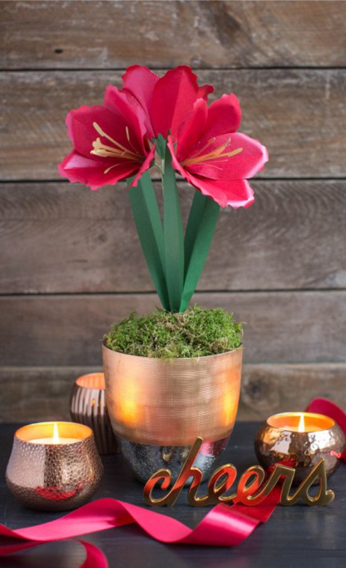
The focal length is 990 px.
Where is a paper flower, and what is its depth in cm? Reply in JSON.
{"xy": [166, 146], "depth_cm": 104.0}
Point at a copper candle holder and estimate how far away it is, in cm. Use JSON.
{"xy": [53, 466], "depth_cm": 101.5}
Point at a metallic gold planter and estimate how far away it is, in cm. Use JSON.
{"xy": [171, 406], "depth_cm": 104.9}
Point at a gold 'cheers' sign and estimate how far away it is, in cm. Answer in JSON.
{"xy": [245, 485], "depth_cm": 109.3}
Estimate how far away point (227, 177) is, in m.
1.063
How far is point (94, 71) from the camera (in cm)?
141.7
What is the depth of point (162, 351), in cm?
104.9
